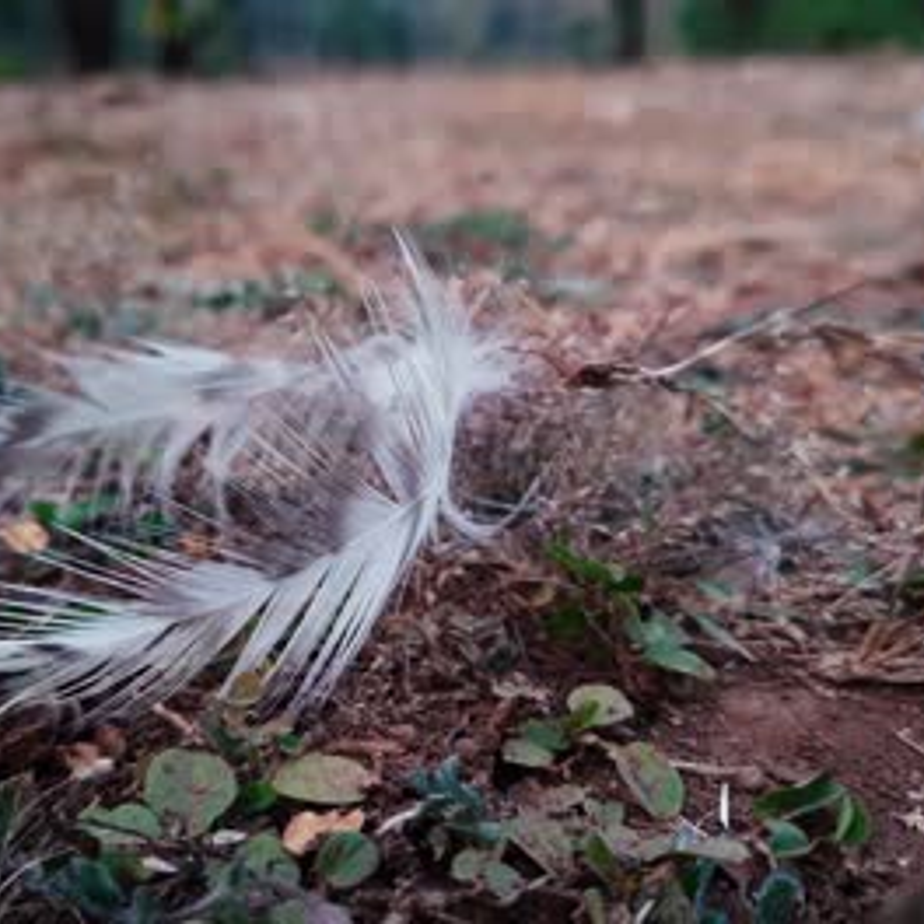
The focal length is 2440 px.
<question>What's the span of the green leaf near (323, 778) along its longest direction? Use millimetres. Return JSON.</question>
<answer>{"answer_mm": 13}</answer>
<question>What's the camera's distance to the small green plant near (621, 614)? Use millimetres. Return JSON.</question>
<answer>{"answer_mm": 341}</answer>
<question>What's the distance to the white feather near (271, 558) from the camera position? Use millimetres. Return JSON.</question>
<answer>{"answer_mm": 336}</answer>
